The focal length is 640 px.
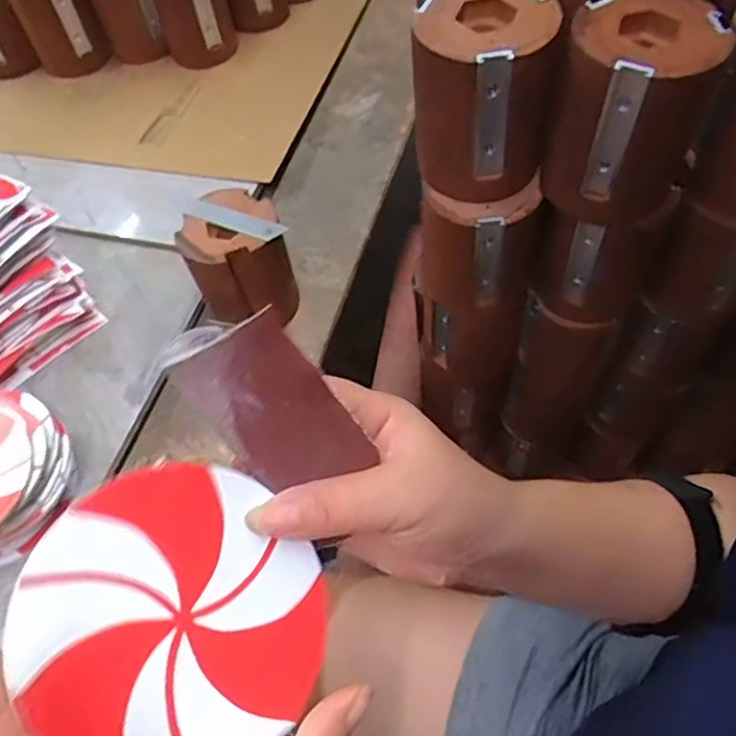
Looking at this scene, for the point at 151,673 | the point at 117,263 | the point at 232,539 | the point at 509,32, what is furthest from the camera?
the point at 117,263

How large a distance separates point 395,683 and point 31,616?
345mm

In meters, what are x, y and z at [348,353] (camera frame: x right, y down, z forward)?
(-0.034, -0.027, 1.152)

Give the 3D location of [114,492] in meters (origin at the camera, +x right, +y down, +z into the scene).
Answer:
(-0.084, 0.041, 0.218)

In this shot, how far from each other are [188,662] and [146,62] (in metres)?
0.75

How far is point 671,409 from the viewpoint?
1.906ft

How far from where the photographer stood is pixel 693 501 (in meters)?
0.31

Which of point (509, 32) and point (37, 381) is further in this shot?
point (37, 381)

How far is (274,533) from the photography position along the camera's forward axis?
235 mm

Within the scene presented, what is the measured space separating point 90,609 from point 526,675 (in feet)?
1.10

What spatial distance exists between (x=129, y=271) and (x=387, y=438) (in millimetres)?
425

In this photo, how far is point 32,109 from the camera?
29.23 inches

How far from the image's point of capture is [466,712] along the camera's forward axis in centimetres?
43.6

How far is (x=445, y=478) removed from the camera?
251 mm

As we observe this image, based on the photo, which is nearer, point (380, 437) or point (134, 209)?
point (380, 437)

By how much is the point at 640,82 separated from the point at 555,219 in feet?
0.36

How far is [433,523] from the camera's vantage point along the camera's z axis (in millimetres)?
239

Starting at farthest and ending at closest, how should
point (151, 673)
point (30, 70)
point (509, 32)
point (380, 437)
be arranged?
point (30, 70)
point (509, 32)
point (380, 437)
point (151, 673)

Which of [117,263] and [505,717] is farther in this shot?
[117,263]

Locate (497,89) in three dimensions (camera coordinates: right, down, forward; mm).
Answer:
(68, -146, 334)

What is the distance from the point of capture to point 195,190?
2.061 feet

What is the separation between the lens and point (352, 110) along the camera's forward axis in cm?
71.9

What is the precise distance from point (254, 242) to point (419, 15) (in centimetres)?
20.5
